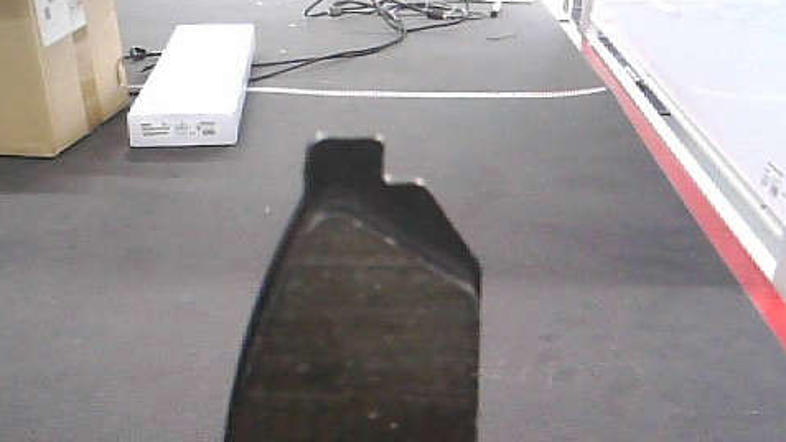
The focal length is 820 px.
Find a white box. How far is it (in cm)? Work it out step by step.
Pixel: (188, 104)
Opposite edges: (144, 84), (246, 84)
Apparent size = 246 - 144 = 102 px
Real size ≈ 14.4 cm
Depth = focal length × real size / apparent size = 820 × 14.4 / 102 = 115.8 cm
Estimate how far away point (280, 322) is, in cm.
11.5
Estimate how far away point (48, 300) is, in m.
0.711
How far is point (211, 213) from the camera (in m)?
0.878
